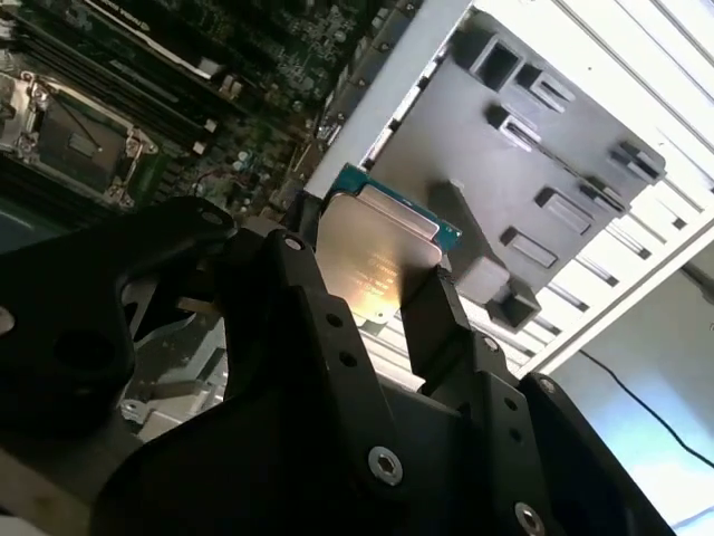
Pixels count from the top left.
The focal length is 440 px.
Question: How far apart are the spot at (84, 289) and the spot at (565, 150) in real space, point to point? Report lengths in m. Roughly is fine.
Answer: 0.39

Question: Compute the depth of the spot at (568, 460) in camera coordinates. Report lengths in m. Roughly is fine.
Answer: 0.10

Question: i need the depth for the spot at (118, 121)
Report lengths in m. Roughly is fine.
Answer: 0.34

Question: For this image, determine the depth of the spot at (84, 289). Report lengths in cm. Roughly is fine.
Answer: 7

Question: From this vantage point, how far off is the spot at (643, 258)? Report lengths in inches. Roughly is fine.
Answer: 17

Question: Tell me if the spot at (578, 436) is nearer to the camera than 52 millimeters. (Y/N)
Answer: N

